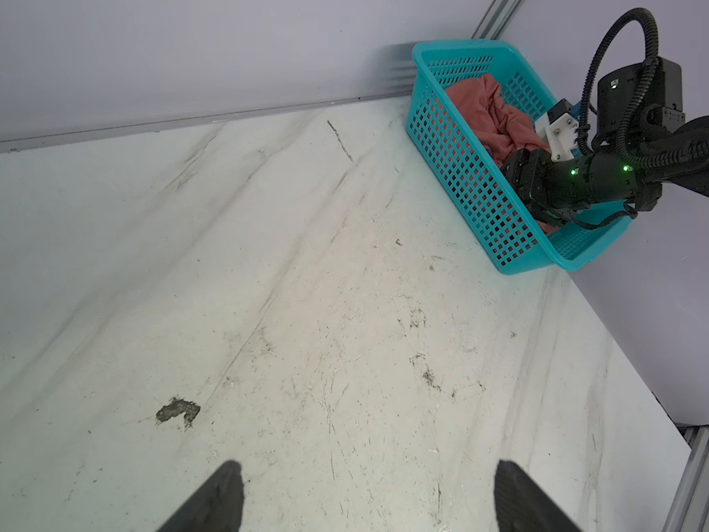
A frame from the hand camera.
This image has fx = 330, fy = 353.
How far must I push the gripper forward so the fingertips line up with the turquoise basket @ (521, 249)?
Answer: 360 millimetres
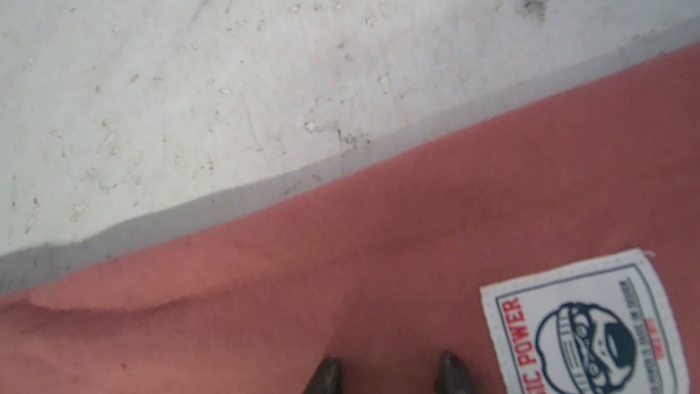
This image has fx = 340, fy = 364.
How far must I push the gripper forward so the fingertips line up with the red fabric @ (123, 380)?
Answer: 7 millimetres
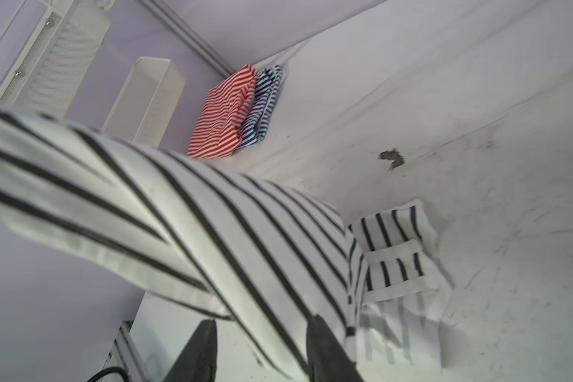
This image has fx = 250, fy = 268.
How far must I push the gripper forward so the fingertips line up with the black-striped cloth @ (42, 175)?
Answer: 55 millimetres
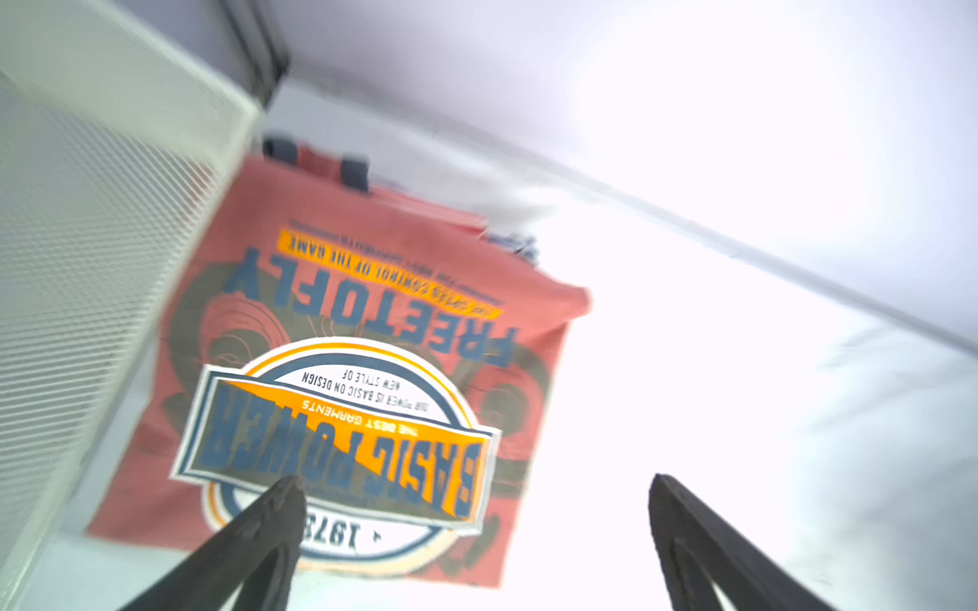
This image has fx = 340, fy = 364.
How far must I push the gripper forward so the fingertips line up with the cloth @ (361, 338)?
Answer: 123 millimetres
